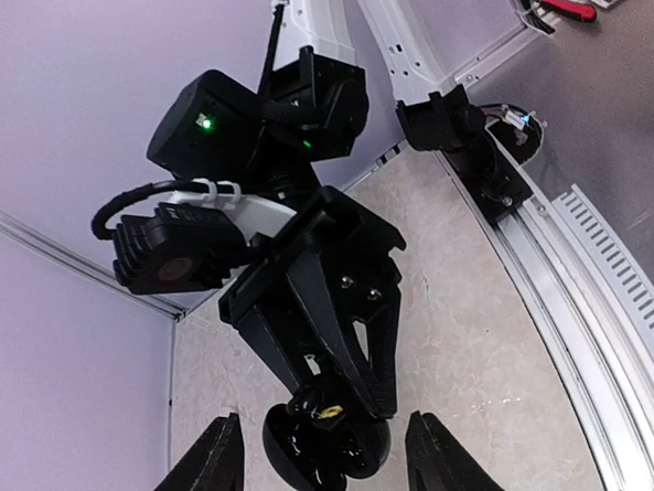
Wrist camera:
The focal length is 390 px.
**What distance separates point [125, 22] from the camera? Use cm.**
47.3 cm.

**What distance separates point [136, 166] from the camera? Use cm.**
65.8 cm.

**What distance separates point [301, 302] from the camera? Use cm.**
17.3 cm.

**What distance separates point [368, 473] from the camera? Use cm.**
13.9 cm.

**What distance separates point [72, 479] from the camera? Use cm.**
50.8 cm.

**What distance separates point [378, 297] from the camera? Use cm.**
19.4 cm.

